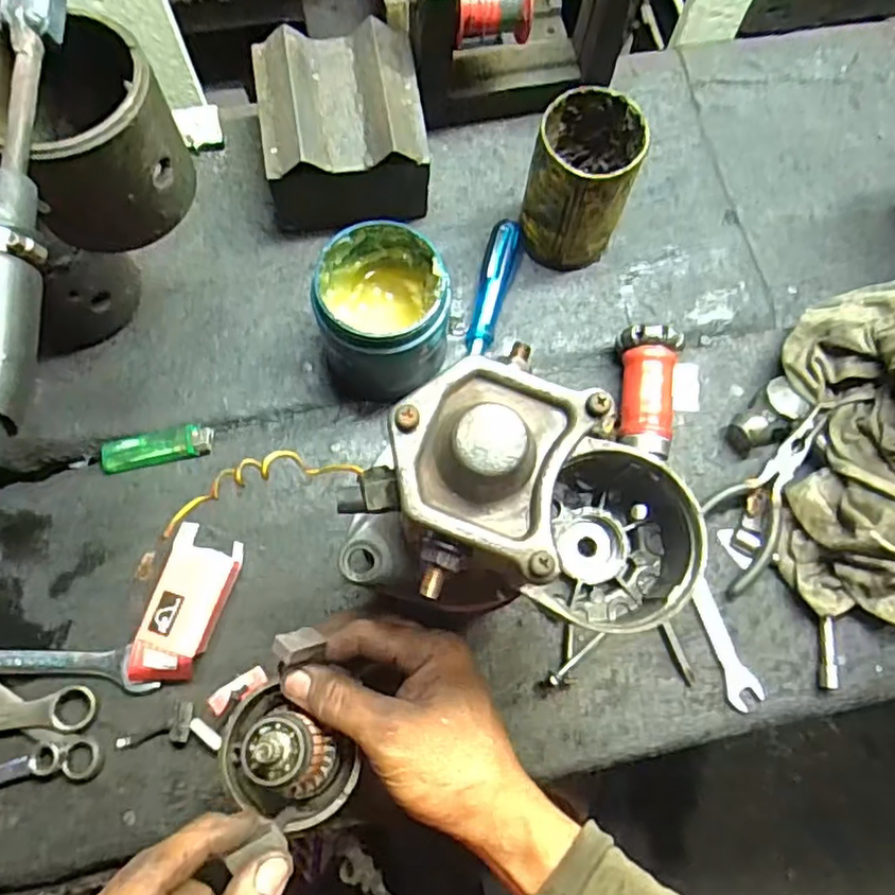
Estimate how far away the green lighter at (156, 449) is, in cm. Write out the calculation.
Opposite edges: (99, 460), (214, 437)
Actual span ≈ 8.6 cm
Span in the image = √((214 - 99)² + (460 - 437)²) = 117 px
Focal length ≈ 680 px
Distance from the camera = focal length · actual span / span in the image = 680 · 8.6 / 117 = 50.0 cm
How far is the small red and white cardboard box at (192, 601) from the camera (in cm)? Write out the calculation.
Opposite edges: (197, 524), (133, 682)
Actual span ≈ 11.6 cm
Span in the image = √((197 - 133)² + (682 - 524)²) = 170 px
Distance from the camera = focal length · actual span / span in the image = 680 · 11.6 / 170 = 46.4 cm
